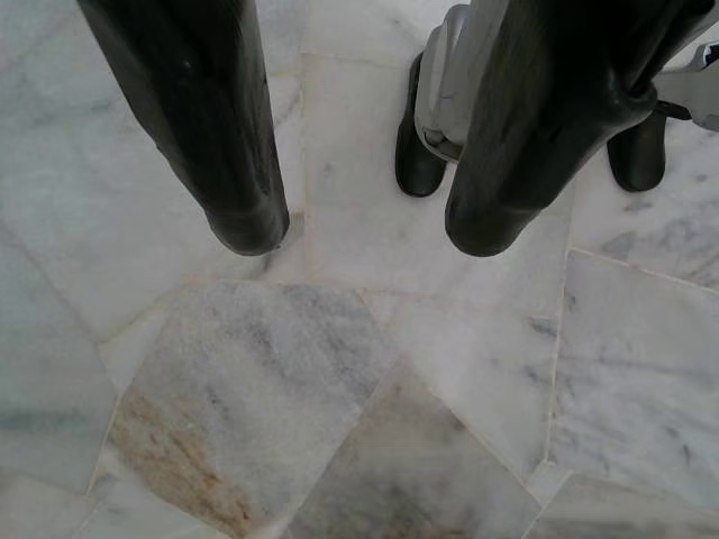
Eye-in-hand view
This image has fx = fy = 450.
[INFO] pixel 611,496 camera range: 68 centimetres
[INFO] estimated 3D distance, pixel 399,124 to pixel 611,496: 64 centimetres
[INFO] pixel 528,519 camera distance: 68 centimetres
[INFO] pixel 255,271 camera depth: 64 centimetres
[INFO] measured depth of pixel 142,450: 67 centimetres
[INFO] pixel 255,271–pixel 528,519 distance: 56 centimetres
